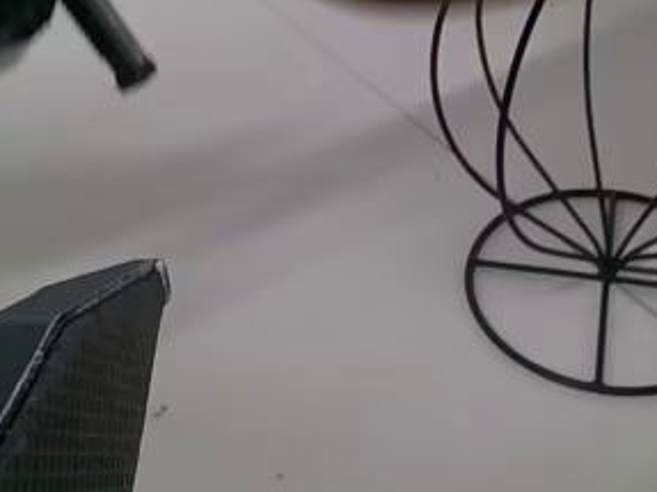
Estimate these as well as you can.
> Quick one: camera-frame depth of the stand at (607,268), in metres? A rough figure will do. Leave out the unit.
0.40
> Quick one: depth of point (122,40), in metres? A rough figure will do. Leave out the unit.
0.30
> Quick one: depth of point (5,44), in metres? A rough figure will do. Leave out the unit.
0.28
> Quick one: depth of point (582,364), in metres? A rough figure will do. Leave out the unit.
0.36
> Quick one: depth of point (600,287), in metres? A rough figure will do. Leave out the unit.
0.40
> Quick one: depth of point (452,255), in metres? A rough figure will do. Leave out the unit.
0.42
